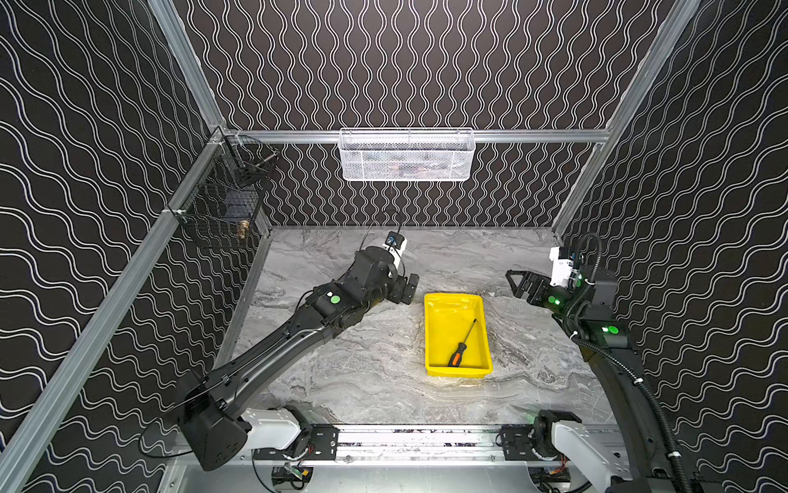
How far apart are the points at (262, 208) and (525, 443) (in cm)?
115.4
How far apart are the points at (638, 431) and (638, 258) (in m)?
0.578
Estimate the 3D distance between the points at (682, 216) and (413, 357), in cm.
75.0
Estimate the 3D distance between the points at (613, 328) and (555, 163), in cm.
71.0
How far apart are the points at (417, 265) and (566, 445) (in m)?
0.673
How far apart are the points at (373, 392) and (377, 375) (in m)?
0.045
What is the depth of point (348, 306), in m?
0.505
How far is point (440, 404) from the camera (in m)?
0.825
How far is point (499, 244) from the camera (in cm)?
117.2
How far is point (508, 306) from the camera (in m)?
1.011
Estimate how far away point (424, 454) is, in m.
0.749
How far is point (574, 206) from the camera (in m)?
1.147
